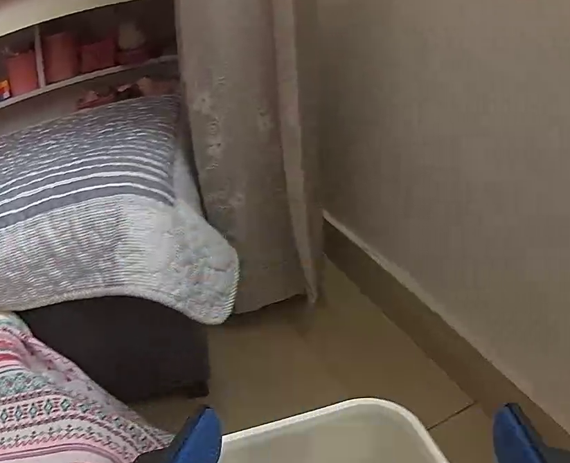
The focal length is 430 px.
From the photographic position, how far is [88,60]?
1.092 meters

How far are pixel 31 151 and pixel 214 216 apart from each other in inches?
12.88

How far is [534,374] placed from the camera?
0.475 meters

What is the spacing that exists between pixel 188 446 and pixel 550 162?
465mm

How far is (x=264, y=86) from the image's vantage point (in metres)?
0.602

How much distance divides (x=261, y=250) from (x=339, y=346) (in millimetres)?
215

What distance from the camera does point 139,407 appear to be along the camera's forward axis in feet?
1.988

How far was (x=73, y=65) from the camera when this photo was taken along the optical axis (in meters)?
1.082

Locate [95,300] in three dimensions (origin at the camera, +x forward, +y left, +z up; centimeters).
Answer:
(47.9, 23.2, -7.4)

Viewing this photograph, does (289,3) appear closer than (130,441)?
No

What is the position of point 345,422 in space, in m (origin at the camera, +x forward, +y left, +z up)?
(0.304, -0.044, -0.147)

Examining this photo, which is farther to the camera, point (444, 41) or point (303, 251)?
point (303, 251)

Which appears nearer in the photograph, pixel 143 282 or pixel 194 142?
pixel 143 282

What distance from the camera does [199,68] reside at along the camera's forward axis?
22.47 inches

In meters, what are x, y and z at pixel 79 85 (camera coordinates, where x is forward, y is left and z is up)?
(1.194, 0.660, 0.479)

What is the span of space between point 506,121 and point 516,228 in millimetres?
135

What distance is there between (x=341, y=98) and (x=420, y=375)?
20.84 inches

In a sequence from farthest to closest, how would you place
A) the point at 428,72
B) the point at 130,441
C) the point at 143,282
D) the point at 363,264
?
1. the point at 363,264
2. the point at 428,72
3. the point at 143,282
4. the point at 130,441

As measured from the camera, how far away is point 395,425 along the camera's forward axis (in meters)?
0.294

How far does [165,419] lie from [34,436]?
0.326m

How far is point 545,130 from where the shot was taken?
401 mm

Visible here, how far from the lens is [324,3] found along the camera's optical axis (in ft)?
2.521

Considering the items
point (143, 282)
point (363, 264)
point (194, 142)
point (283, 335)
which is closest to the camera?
point (143, 282)
